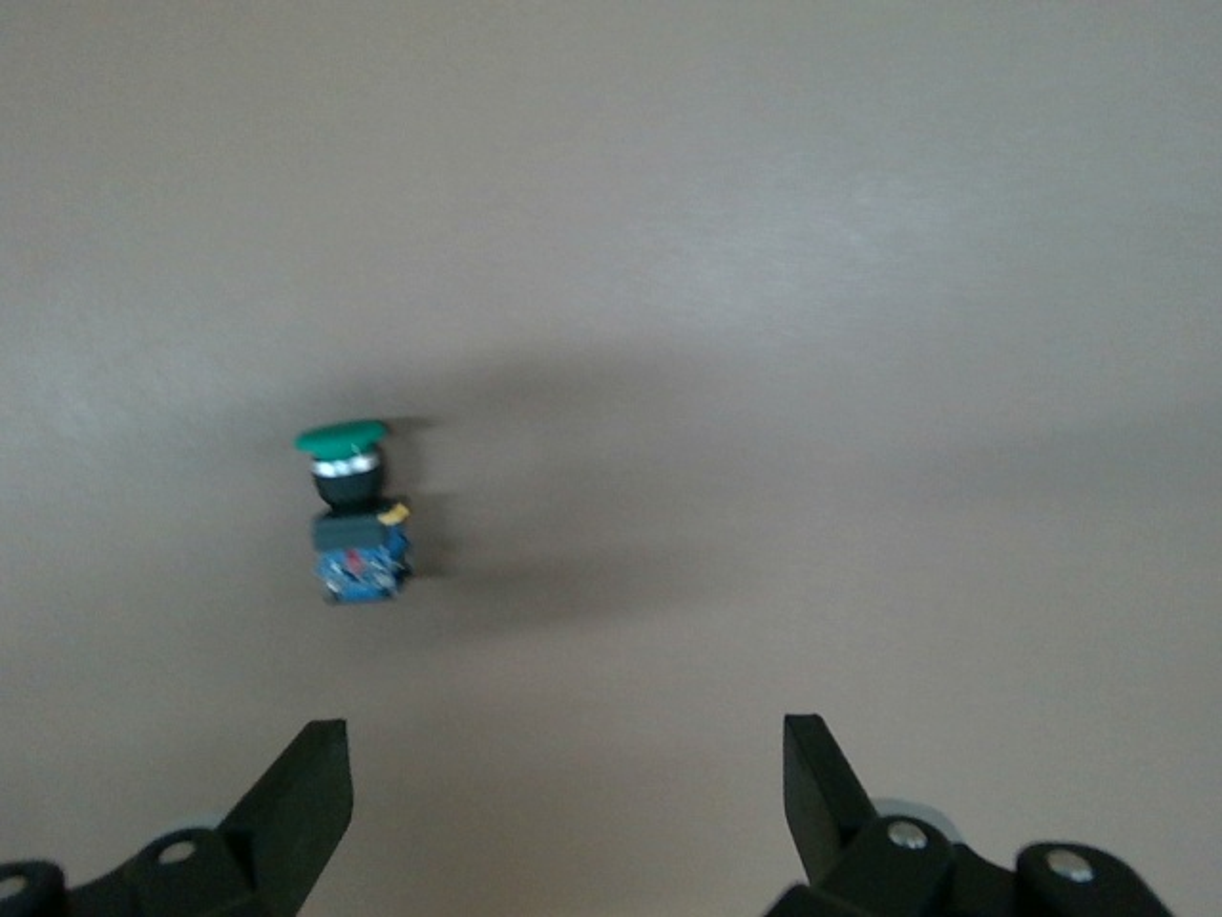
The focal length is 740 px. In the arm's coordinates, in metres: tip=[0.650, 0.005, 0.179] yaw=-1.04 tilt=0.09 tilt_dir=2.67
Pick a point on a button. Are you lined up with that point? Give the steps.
Button: at (354, 514)
Where the gripper would land: (618, 523)
Error right in the picture ≈ -0.118 m
Error up in the picture ≈ 0.009 m
Picture right, in the arm's axes = (cos(yaw), sin(yaw)) = (cos(-1.04), sin(-1.04)) = (0.506, -0.862)
Picture up, in the arm's axes = (-sin(yaw), cos(yaw)) = (0.862, 0.506)
Move = error right · picture right + error up · picture up = -0.118 · (0.506, -0.862) + 0.009 · (0.862, 0.506) = (-0.052, 0.106) m
Target = tip + move = (0.650, 0.005) + (-0.052, 0.106) = (0.598, 0.111) m
Length of the move = √((-0.052)² + 0.106²) = 0.118 m
Lined up (within 0.02 m)? 0.118 ≥ 0.02, so no
